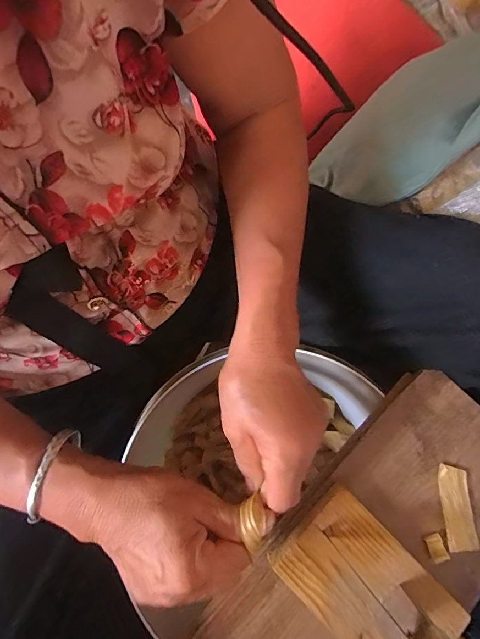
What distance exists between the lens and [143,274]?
0.289 metres

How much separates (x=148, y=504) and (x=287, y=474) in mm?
94

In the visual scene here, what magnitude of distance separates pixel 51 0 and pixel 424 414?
0.390 metres

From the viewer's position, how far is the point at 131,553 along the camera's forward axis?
0.251m

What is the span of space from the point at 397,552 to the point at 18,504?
0.298 m

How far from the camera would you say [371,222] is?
0.351 meters

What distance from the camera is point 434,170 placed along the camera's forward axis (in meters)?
0.366

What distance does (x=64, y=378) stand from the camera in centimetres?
32.7

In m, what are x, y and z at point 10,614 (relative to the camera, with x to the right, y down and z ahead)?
(-0.167, 0.215, 0.280)

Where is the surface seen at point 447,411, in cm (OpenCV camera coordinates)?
(19.6, 8.7, 36.5)

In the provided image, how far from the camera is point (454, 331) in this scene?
11.79 inches

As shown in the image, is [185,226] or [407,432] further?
[407,432]

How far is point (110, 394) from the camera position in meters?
0.413

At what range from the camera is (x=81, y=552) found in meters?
0.340

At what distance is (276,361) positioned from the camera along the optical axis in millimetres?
272

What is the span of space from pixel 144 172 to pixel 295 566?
32.5 cm

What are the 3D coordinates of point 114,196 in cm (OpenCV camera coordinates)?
(-7.4, -7.2, 22.5)

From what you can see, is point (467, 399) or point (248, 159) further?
point (467, 399)

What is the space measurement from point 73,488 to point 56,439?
0.128 feet

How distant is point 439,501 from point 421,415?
76mm

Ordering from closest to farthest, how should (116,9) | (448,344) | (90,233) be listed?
(116,9)
(90,233)
(448,344)

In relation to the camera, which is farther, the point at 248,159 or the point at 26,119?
the point at 248,159

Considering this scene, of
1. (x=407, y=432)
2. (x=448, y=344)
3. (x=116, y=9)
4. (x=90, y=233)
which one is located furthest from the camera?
(x=407, y=432)
